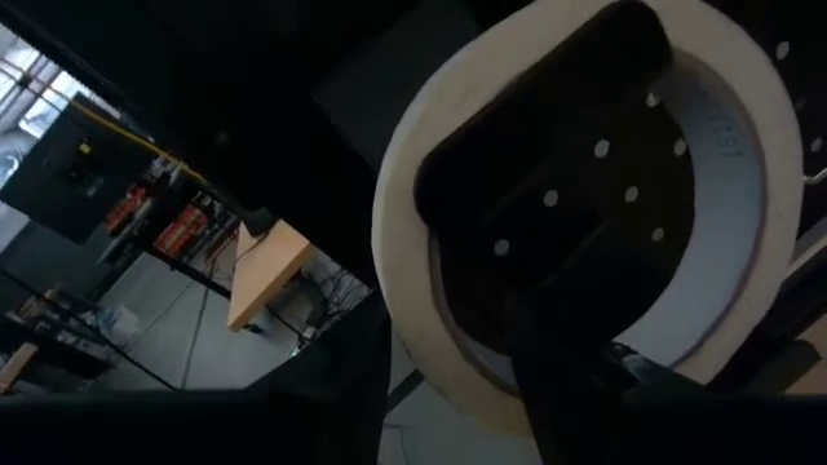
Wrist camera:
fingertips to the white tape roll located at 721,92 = 8 cm.
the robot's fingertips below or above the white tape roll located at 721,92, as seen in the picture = Below.
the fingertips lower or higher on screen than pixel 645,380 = Higher.
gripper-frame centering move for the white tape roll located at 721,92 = 6 cm right and 5 cm up.
